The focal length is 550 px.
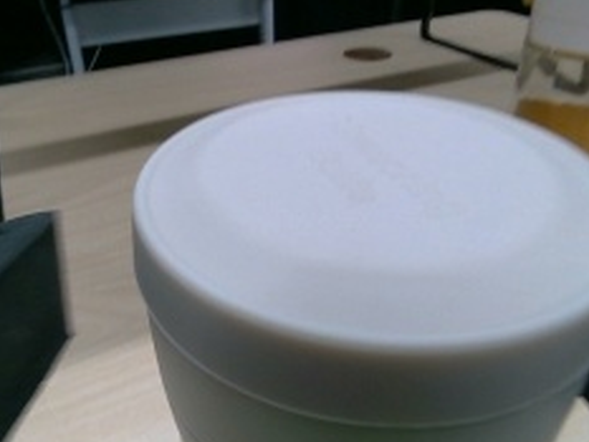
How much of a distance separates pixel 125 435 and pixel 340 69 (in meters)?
0.46

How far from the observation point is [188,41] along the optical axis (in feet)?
7.81

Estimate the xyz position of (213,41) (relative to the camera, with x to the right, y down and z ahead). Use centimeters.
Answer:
(-36.7, -80.9, 243.6)

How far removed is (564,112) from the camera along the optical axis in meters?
0.37

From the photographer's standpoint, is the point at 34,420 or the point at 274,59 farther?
the point at 274,59

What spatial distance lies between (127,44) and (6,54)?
482mm

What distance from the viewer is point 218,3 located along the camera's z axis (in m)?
2.07

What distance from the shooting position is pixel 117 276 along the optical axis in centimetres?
29.1

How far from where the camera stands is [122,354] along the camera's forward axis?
24.5cm

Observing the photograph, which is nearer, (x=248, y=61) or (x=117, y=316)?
(x=117, y=316)

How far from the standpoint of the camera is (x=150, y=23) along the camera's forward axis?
6.584 ft

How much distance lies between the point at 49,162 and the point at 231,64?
26.3 cm

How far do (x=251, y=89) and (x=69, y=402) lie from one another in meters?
0.38

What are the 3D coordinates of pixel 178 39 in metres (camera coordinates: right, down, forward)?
(-0.510, -0.795, 2.349)

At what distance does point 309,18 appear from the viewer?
243.8cm

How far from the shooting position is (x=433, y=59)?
62.3cm

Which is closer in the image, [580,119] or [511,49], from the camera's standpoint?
[580,119]

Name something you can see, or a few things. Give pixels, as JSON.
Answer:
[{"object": "lid", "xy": [382, 213]}, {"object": "jar", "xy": [370, 327]}]
